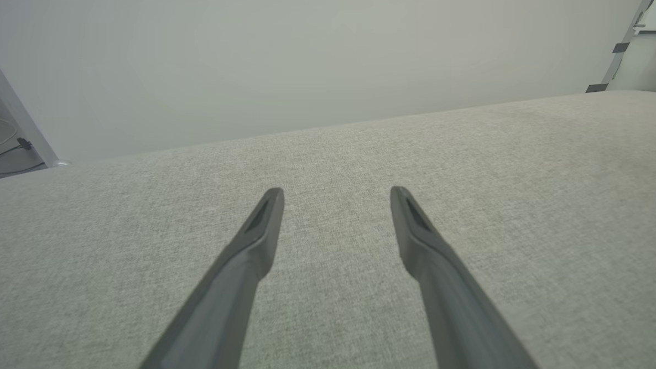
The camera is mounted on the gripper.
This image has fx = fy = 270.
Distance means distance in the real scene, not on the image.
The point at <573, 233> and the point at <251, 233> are 18.4 centimetres apart.
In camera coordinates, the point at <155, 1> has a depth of 36.9 centimetres.
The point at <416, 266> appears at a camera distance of 8.2 centimetres.
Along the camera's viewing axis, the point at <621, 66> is 59.4 centimetres out.
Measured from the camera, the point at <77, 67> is 40.0 centimetres away.
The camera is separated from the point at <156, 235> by 16.6 centimetres.
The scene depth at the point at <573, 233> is 15.5 centimetres.
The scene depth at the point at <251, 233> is 8.0 centimetres.
